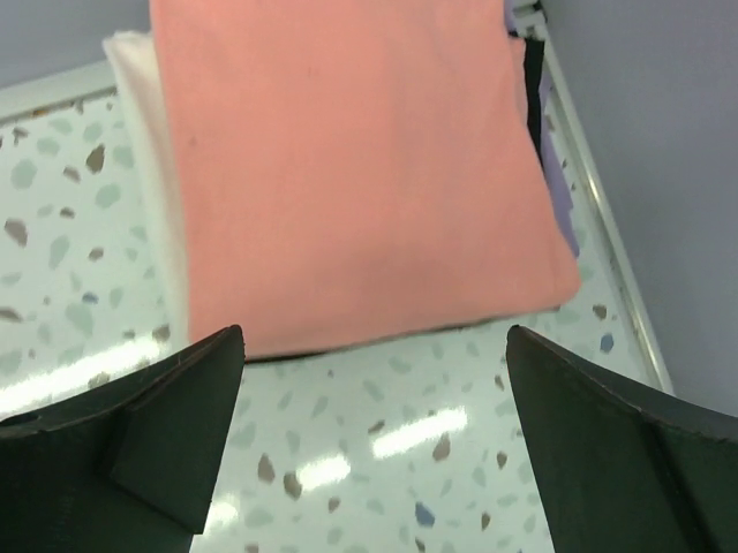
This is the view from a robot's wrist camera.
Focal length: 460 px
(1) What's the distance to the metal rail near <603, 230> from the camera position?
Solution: That's 39.0 cm.
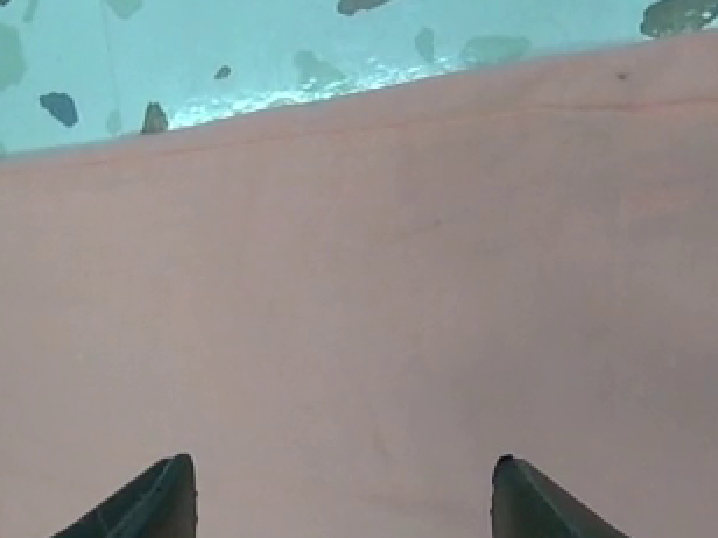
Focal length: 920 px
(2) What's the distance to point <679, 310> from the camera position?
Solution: That's 22.1 cm.
